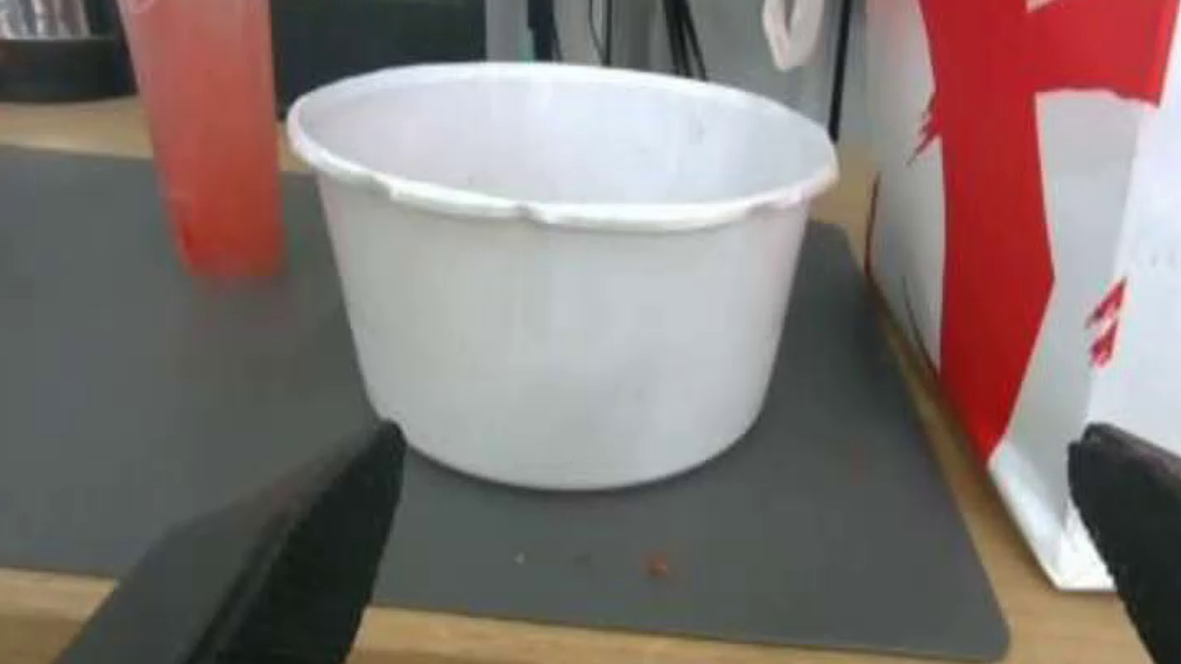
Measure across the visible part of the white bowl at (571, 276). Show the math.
Actual span ≈ 17.5 cm
Edge pixels: (339, 276), (793, 276)
Span in pixels = 793 - 339 = 454 px
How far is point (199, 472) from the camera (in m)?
0.306
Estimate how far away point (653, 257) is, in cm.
26.3
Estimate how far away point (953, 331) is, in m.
0.350
